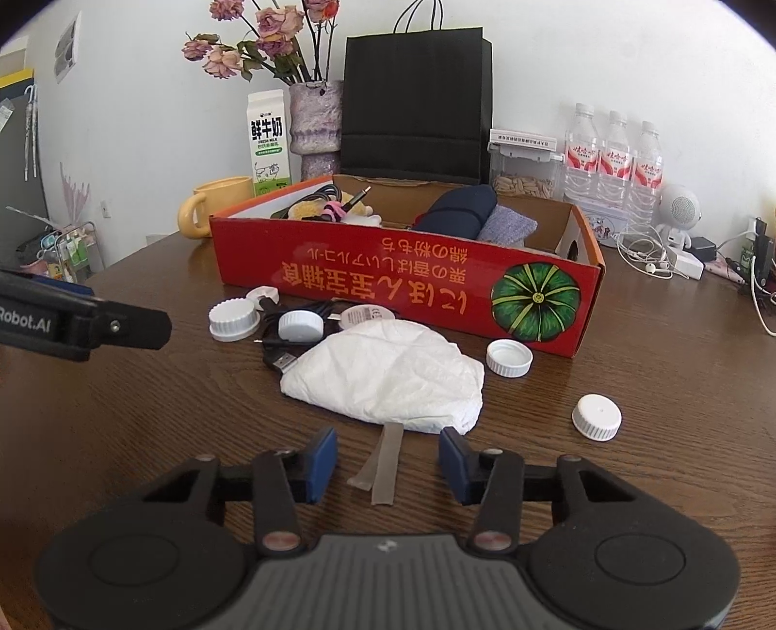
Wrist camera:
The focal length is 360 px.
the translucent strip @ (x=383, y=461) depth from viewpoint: 16 centimetres.
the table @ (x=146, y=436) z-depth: 17 centimetres.
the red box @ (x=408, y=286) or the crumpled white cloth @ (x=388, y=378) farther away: The red box.
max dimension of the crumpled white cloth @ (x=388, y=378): 11 centimetres.
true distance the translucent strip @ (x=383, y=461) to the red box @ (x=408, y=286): 13 centimetres.
